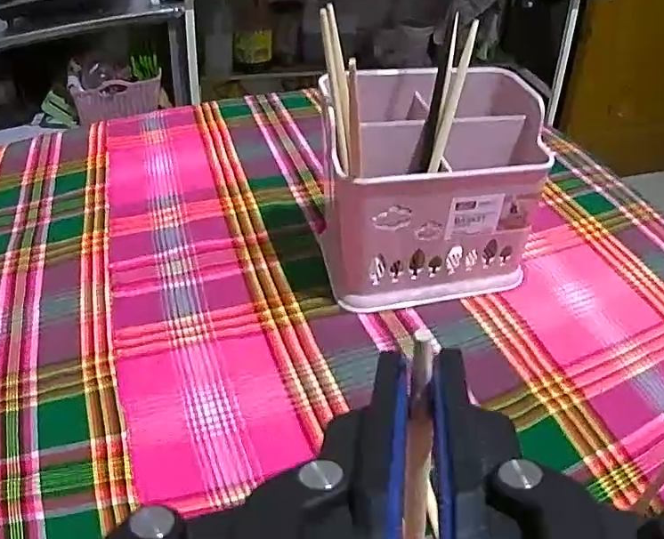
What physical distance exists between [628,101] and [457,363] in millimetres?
1866

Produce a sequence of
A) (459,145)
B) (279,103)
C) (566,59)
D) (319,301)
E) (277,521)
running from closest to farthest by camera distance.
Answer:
(277,521)
(459,145)
(319,301)
(279,103)
(566,59)

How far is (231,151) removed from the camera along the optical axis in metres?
0.55

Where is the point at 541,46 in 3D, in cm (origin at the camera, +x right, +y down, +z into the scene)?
(63.0, -68.3, 149.0)

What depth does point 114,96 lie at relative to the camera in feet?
3.74

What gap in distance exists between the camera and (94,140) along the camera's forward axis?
57.1 cm

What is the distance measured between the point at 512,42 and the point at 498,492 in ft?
6.00

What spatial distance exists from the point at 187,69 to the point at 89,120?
26.5 centimetres

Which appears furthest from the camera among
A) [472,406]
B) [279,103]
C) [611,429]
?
[279,103]

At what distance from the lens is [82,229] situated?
1.487 ft

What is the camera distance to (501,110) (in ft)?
1.28

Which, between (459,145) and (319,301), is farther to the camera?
(319,301)

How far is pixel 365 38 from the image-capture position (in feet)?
5.12

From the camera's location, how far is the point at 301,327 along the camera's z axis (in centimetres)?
37.8

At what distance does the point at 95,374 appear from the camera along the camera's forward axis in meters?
0.34

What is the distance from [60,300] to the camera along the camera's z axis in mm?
390

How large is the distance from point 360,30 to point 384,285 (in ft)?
4.47

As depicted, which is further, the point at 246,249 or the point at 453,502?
the point at 246,249

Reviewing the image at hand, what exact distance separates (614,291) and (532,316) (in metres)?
0.08

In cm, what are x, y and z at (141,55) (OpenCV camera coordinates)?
(-45.4, -47.6, 114.1)

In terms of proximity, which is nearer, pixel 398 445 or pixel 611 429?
pixel 398 445

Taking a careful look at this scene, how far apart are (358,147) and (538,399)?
0.20 m

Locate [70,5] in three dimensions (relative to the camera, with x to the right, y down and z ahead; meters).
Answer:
(-0.599, -0.555, 1.009)
